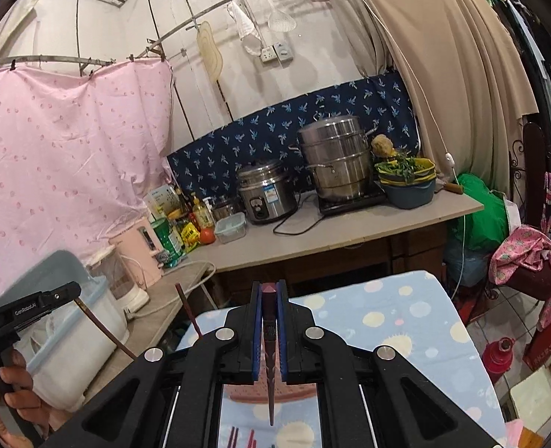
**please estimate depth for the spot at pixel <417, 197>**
705 mm.

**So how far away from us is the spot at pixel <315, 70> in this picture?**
1083 mm.

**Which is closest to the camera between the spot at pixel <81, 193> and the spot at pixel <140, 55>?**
The spot at pixel <81, 193>.

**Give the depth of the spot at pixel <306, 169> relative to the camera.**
1245 mm.

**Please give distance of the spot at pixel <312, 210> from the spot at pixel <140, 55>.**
1376 mm.

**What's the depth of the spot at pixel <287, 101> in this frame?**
1074 mm.

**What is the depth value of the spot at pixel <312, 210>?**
1041 mm.

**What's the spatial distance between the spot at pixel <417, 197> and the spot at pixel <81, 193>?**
1281 mm.

